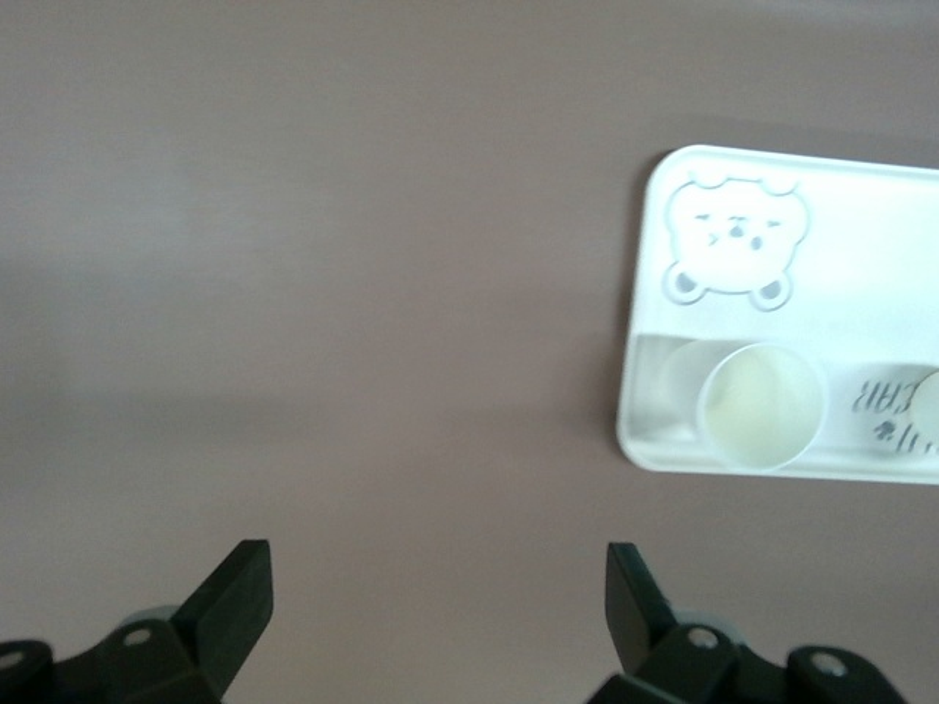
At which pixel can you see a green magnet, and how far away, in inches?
no green magnet in this image

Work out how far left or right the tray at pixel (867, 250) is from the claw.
right: 11.3 inches

